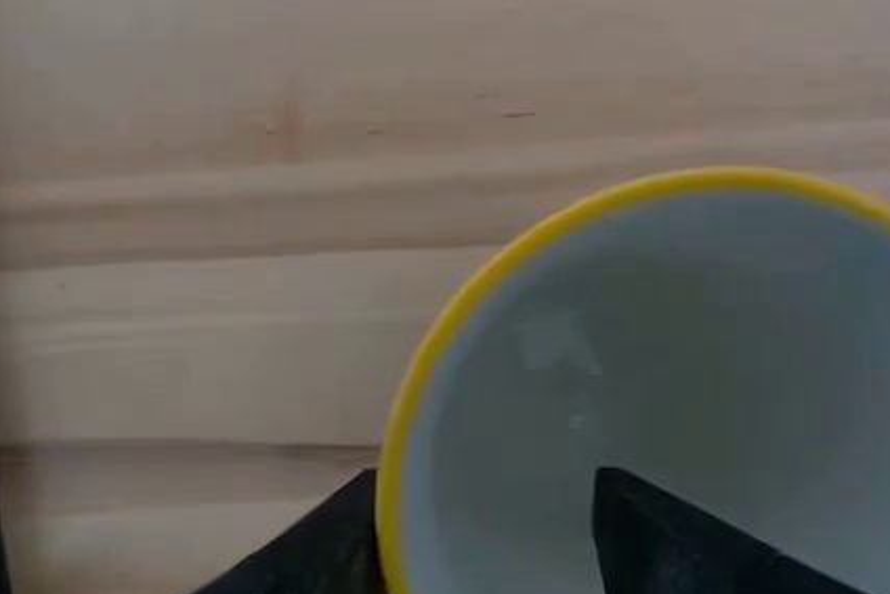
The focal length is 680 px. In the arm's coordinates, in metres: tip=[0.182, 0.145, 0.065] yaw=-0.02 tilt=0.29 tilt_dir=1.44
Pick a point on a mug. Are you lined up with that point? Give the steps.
Mug: at (838, 448)
Going straight down, the gripper lands at: (468, 434)
Offset right in the picture ≈ 0.066 m
Offset up in the picture ≈ 0.005 m, after correcting for the viewing angle (in raw pixels, the point is below the landing spot)
Picture right, in the arm's axes = (cos(yaw), sin(yaw)) = (cos(-0.02), sin(-0.02)) = (1.000, -0.020)
Picture up, in the arm's axes = (-sin(yaw), cos(yaw)) = (0.020, 1.000)
Move = offset right × picture right + offset up × picture up = 0.066 × (1.000, -0.020) + 0.005 × (0.020, 1.000) = (0.066, 0.004) m
New position = tip + move = (0.182, 0.145) + (0.066, 0.004) = (0.248, 0.149) m
Length of the move = √(0.066² + 0.004²) = 0.066 m
Lined up (within 0.02 m)? 0.066 ≥ 0.02, so no
